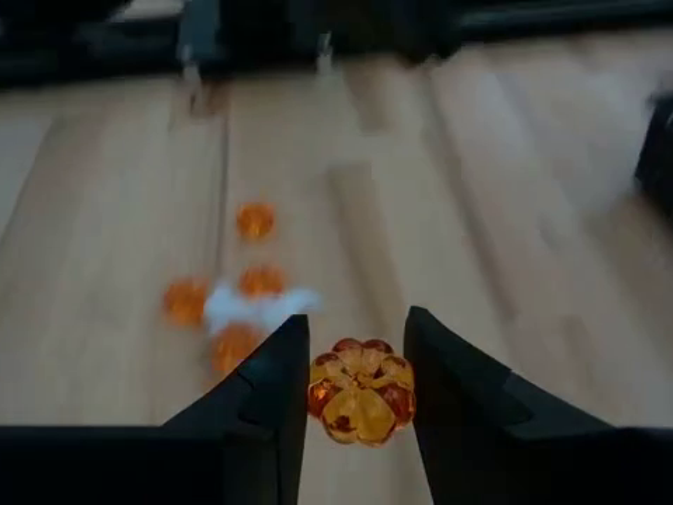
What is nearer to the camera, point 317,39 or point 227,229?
point 227,229

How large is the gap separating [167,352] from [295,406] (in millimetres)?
163

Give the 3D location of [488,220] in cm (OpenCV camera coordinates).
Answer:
(8.8, -1.8, 27.1)

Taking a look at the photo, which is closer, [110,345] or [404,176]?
[110,345]

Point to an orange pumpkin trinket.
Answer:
(362, 390)

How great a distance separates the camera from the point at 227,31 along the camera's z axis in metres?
0.365

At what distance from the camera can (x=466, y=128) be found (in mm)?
324

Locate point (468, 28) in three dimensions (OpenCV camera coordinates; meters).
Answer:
(0.110, -0.187, 0.388)

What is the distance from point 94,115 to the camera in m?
0.337

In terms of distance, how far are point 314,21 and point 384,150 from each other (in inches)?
5.61

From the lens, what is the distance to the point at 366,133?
32.0cm

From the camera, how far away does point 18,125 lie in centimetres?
33.0

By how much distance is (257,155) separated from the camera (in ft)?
1.010

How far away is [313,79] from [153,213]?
172 mm

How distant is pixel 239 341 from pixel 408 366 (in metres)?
0.140

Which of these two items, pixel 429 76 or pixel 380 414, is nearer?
pixel 380 414

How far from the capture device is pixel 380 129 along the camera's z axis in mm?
323

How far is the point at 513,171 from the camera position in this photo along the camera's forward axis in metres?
0.296
